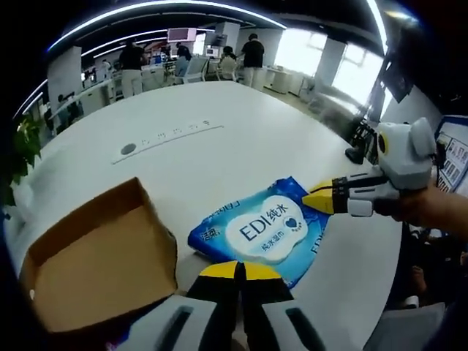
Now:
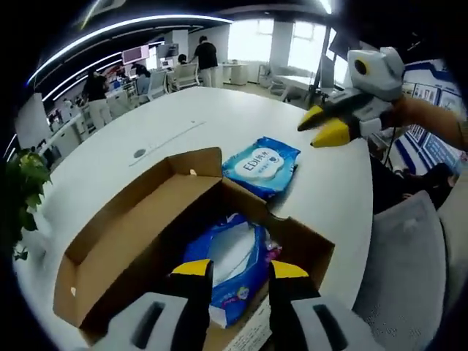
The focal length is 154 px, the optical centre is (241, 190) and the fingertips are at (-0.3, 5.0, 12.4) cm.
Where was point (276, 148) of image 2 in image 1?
[300, 201]
